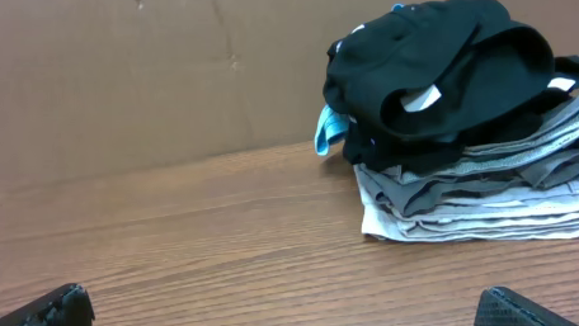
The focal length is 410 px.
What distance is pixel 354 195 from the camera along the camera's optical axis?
477mm

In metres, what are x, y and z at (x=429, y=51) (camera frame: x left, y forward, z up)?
(-0.124, 0.364, 0.099)

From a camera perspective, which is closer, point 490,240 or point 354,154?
point 490,240

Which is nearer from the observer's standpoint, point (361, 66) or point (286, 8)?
point (361, 66)

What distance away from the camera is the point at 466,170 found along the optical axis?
36.2cm

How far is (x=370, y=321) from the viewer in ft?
1.035

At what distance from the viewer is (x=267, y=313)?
34.3 cm

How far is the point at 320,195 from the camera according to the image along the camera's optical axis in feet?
1.611

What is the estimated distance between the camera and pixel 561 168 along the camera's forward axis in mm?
368

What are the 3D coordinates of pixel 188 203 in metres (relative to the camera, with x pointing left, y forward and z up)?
(0.132, 0.539, -0.053)

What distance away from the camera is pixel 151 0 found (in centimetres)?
54.9

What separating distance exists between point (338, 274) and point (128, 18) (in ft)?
1.452

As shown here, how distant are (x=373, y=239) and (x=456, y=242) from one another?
0.244 feet

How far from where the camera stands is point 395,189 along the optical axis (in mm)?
374

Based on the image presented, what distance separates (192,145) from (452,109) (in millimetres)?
422

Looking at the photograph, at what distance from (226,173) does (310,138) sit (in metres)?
0.144

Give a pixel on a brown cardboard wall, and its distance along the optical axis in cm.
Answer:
[135, 33], 57.0 cm

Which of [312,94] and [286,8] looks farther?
[312,94]
